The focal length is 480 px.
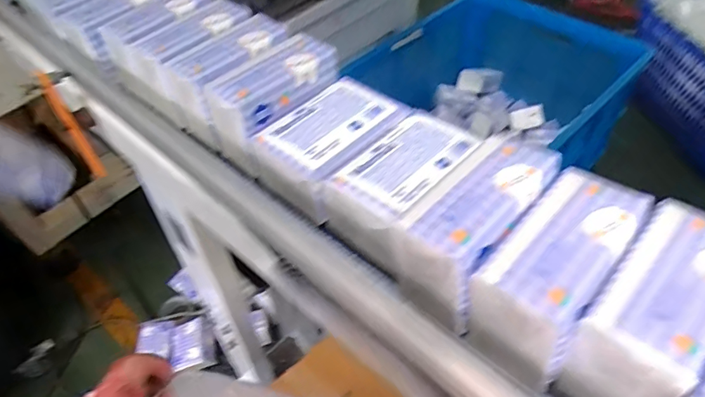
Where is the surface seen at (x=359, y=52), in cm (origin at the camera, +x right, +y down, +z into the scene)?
(2.0, -39.3, 128.1)

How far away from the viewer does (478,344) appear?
0.340 meters

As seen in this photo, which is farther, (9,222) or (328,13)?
(9,222)

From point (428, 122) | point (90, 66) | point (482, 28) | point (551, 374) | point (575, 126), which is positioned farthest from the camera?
point (482, 28)

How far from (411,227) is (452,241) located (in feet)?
0.101

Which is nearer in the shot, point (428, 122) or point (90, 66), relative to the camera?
point (428, 122)

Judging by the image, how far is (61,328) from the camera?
4.309 feet

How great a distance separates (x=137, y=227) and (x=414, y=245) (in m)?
1.429

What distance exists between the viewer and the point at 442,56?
4.776 feet

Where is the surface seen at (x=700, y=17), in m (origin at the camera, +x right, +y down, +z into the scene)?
(1.116, -0.580, 1.524)

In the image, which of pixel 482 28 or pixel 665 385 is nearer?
pixel 665 385

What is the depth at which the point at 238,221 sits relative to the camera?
461 millimetres

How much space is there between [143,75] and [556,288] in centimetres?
46.6

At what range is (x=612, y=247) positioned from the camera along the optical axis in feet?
0.955

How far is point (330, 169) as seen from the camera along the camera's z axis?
15.36 inches

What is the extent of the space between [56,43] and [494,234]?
23.32 inches

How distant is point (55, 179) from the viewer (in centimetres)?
72.9

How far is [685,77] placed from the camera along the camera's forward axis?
5.002 ft

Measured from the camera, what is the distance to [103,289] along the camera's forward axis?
56.79 inches

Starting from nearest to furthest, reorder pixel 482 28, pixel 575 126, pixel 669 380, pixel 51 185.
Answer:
pixel 669 380, pixel 51 185, pixel 575 126, pixel 482 28

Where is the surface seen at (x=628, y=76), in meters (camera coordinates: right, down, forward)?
(0.665, -0.294, 1.145)

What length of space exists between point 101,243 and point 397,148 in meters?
1.353

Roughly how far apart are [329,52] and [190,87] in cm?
13.3
